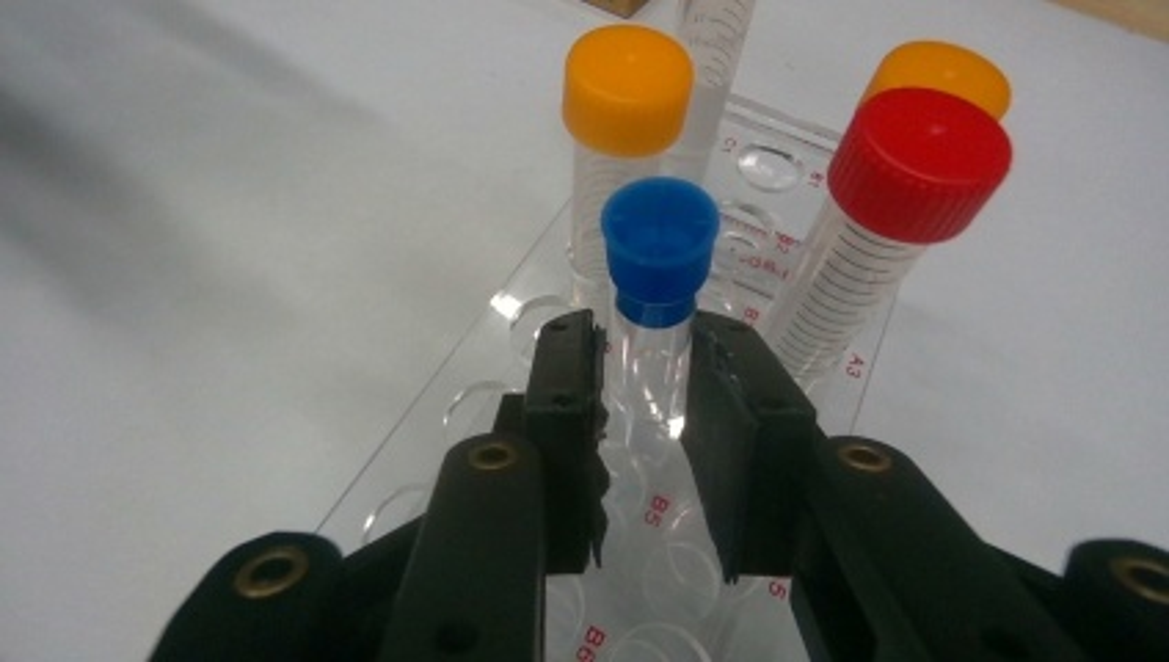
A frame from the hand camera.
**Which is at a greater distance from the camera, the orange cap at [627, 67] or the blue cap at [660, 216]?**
orange cap

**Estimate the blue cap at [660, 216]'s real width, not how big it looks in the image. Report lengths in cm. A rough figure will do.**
1

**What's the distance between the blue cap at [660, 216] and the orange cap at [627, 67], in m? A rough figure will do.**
0.04

